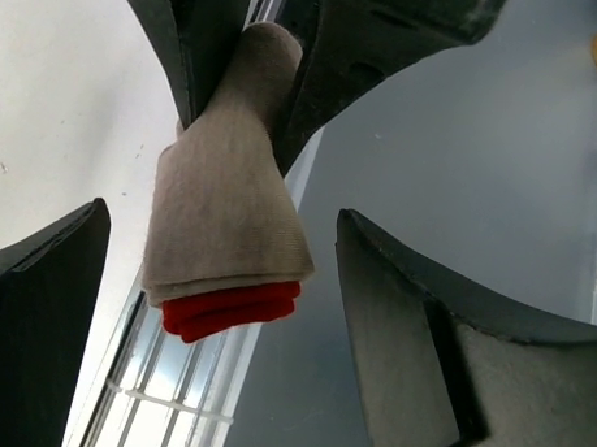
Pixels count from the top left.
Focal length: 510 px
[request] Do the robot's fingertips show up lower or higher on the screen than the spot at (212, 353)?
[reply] higher
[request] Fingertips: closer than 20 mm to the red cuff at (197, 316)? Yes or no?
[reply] no
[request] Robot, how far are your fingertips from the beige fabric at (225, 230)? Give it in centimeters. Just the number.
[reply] 2.1
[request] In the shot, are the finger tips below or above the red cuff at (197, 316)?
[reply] above
